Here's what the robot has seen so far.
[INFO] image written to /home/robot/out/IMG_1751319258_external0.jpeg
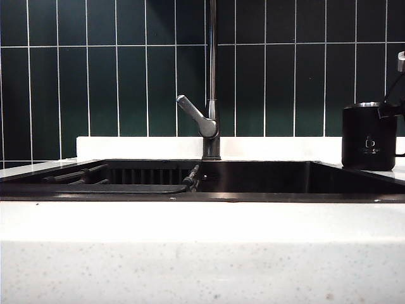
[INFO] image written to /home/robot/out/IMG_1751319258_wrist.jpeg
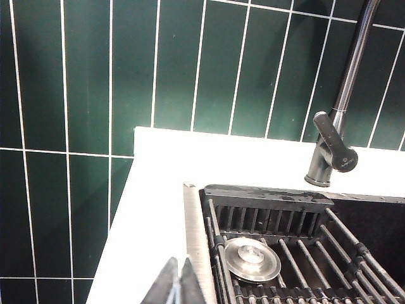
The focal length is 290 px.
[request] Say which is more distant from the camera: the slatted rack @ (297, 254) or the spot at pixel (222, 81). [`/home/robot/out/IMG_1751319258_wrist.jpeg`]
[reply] the spot at pixel (222, 81)
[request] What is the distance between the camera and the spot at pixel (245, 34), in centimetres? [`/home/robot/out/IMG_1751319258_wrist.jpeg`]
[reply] 51.9 cm
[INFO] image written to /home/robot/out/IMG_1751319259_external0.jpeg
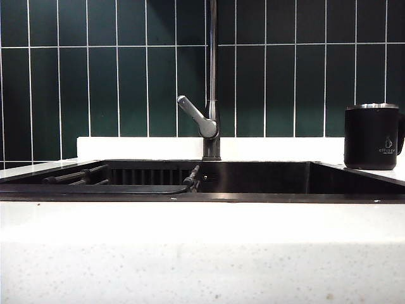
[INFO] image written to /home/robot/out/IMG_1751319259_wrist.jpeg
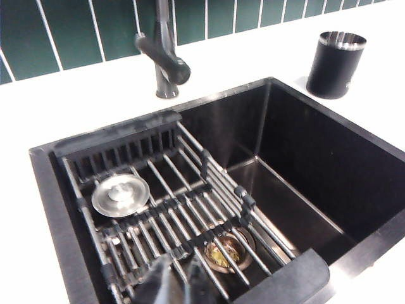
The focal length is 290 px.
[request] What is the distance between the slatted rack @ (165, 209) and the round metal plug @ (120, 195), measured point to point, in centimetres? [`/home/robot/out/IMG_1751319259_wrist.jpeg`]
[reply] 7.2 cm
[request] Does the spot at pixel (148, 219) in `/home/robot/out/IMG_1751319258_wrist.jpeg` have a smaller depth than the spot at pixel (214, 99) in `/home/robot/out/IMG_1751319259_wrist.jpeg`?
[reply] yes
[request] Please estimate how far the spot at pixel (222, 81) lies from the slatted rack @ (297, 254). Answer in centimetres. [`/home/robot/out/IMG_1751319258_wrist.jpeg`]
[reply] 33.0 cm
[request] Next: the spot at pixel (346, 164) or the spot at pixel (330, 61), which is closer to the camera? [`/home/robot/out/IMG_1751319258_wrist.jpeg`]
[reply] the spot at pixel (346, 164)
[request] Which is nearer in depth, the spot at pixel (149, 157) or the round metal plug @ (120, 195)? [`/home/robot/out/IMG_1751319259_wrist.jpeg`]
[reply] the round metal plug @ (120, 195)
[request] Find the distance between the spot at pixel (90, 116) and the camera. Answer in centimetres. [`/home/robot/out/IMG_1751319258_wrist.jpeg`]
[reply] 53.3 cm
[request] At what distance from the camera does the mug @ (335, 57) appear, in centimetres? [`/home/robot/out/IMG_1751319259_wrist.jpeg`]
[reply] 52.3 cm
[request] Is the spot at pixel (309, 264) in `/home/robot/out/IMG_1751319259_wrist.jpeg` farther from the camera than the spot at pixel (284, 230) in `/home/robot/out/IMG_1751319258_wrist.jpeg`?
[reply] no
